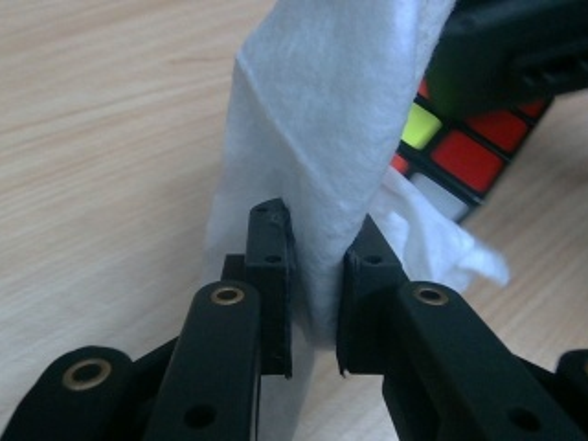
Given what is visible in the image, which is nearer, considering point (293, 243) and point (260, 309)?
point (260, 309)

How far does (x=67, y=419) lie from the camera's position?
0.157ft

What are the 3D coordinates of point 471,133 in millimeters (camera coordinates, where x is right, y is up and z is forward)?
(50, 25, 116)

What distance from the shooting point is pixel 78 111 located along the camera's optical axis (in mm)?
158

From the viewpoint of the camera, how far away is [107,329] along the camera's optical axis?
119mm

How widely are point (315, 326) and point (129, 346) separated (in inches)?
2.55

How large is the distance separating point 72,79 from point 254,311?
0.506 feet

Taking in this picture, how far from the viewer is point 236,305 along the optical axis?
6.6 cm

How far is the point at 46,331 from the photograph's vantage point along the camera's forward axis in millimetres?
115

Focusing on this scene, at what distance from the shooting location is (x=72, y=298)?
122mm

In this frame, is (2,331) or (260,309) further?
(2,331)

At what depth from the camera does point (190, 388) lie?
50mm

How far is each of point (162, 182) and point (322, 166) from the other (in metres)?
0.092

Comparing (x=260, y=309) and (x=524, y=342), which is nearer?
(x=260, y=309)

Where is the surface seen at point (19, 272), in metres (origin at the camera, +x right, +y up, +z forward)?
(-0.089, -0.017, 0.122)

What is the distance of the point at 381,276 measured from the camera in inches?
2.93

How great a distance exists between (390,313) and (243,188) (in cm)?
4.6
